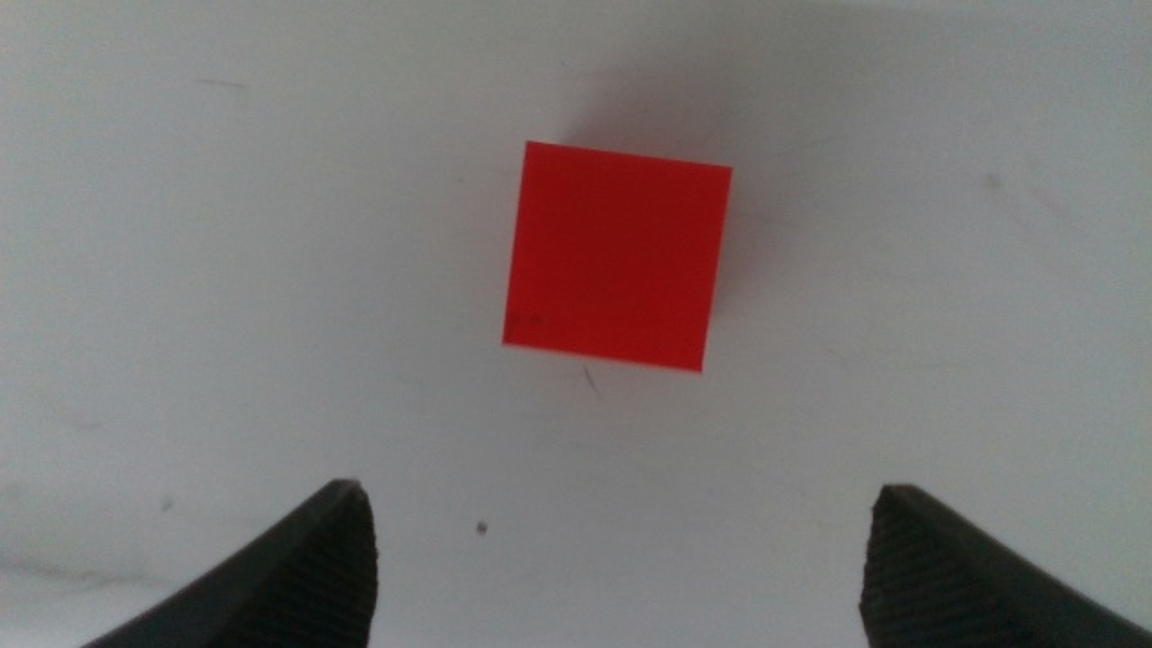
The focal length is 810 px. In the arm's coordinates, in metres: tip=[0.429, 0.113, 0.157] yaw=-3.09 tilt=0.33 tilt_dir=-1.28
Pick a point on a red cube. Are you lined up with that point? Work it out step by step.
Red cube: at (621, 213)
Going straight down, the gripper lands at: (630, 420)
Offset right in the picture ≈ -0.001 m
Offset up in the picture ≈ 0.057 m
Picture right, in the arm's axes = (cos(yaw), sin(yaw)) = (cos(-3.09), sin(-3.09)) = (-0.999, -0.052)
Picture up, in the arm's axes = (-sin(yaw), cos(yaw)) = (0.052, -0.999)
Move = offset right × picture right + offset up × picture up = -0.001 × (-0.999, -0.052) + 0.057 × (0.052, -0.999) = (0.004, -0.057) m
New position = tip + move = (0.429, 0.113) + (0.004, -0.057) = (0.433, 0.056) m
Distance to move = √(0.004² + (-0.057)²) = 0.057 m
Lined up (within 0.02 m)? 0.057 ≥ 0.02, so no
